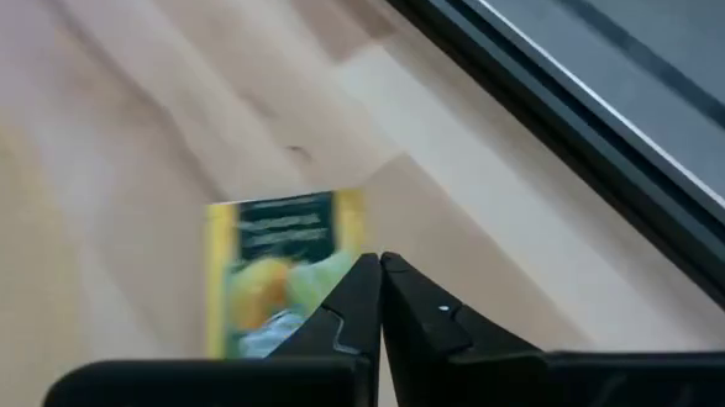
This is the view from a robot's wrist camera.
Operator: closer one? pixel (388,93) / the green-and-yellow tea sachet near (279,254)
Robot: green-and-yellow tea sachet near (279,254)
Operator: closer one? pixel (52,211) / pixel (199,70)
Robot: pixel (52,211)
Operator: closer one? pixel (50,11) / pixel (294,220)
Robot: pixel (294,220)
